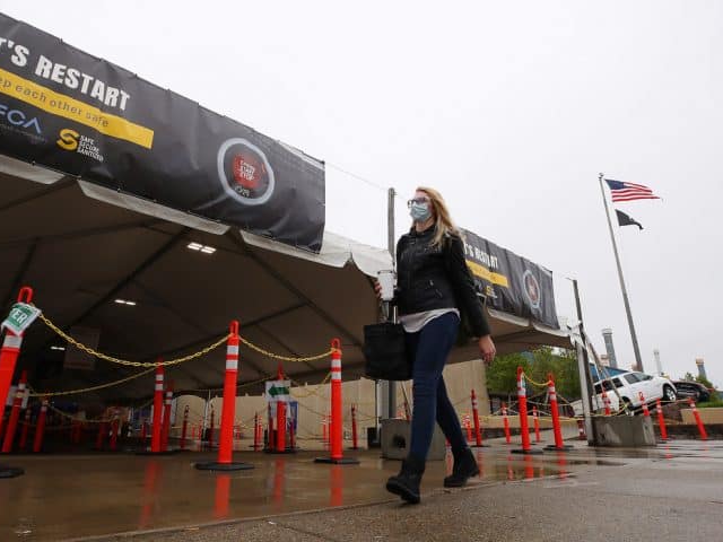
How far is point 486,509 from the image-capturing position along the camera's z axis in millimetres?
2075

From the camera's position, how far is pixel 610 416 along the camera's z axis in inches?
392

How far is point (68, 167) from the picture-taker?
12.5 ft

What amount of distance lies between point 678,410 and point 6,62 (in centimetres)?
2263

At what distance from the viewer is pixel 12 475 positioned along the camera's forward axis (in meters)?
3.43

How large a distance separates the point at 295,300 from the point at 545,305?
5.60 metres

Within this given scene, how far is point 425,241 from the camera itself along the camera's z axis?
9.30ft

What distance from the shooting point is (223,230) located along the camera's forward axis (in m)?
4.78

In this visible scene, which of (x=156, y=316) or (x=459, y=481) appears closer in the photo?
(x=459, y=481)

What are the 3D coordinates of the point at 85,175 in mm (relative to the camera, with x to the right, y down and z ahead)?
(-2536, -876, 3911)

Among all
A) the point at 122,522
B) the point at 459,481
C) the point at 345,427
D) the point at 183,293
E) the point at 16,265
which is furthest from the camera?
the point at 345,427

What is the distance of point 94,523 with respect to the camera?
1770 millimetres

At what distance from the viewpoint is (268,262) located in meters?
6.77

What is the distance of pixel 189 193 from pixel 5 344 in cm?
213

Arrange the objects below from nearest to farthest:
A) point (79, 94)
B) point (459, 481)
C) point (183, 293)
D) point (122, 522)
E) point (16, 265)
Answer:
point (122, 522) → point (459, 481) → point (79, 94) → point (16, 265) → point (183, 293)

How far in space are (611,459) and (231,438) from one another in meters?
4.62

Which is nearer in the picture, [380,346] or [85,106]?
[380,346]

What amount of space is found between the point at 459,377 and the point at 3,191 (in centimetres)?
2996

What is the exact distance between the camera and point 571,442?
12.5 metres

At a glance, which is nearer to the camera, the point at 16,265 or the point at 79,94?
the point at 79,94

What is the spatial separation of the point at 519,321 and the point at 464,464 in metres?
6.64

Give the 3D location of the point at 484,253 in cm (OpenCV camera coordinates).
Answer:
(226, -32, 838)

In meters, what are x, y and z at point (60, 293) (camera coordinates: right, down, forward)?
(-5.58, 0.41, 7.86)
